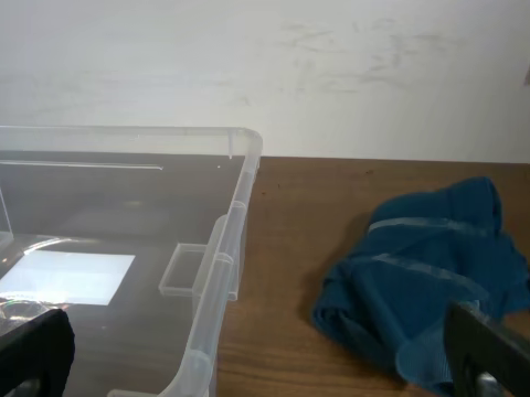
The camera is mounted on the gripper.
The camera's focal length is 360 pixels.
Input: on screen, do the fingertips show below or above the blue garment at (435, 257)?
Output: In the image, the fingertips are below the blue garment at (435, 257).
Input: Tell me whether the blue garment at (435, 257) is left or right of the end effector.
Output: Going by the photo, right.
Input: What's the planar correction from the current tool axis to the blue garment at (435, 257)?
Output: Move 6.2 in to the right and 3.8 in down.
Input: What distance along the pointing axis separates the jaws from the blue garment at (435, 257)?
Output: That'd be 6.9 in.
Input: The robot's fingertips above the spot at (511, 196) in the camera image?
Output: No.
